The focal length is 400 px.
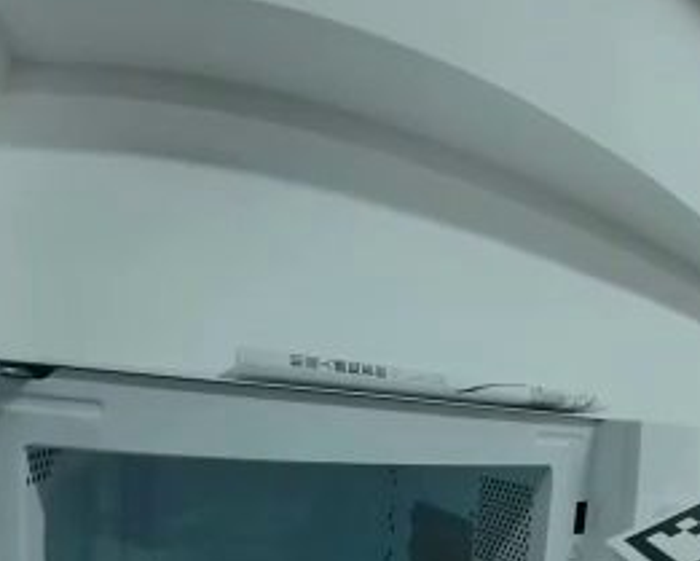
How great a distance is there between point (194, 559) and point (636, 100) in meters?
1.08

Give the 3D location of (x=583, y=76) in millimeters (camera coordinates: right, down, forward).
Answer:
(402, -392, 668)

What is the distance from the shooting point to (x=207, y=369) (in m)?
0.49

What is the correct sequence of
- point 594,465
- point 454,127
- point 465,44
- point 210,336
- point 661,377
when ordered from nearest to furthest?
point 594,465, point 210,336, point 465,44, point 454,127, point 661,377

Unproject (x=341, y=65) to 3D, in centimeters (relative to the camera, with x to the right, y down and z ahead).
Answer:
(-1.5, -30.6, 57.8)

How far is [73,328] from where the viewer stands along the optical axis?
1.497 feet

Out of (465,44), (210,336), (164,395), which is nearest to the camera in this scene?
(164,395)

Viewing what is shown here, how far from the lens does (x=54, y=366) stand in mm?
147

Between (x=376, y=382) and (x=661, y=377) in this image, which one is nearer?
(x=376, y=382)

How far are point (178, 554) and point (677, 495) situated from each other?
18.07 inches

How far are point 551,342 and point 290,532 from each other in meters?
0.56

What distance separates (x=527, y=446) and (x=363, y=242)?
0.44m

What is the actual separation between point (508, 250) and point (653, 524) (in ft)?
1.99

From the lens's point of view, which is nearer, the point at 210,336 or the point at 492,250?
the point at 210,336

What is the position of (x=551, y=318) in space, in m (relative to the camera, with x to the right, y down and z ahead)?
(0.372, 0.056, 0.701)

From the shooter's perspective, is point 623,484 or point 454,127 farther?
point 454,127

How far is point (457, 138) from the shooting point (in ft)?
2.28

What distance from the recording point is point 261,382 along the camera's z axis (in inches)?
7.24

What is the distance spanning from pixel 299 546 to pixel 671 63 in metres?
1.37

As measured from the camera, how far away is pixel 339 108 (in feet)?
2.18

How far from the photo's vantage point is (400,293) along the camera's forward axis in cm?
60.9

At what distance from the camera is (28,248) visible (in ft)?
1.53

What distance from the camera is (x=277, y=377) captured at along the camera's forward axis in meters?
0.19
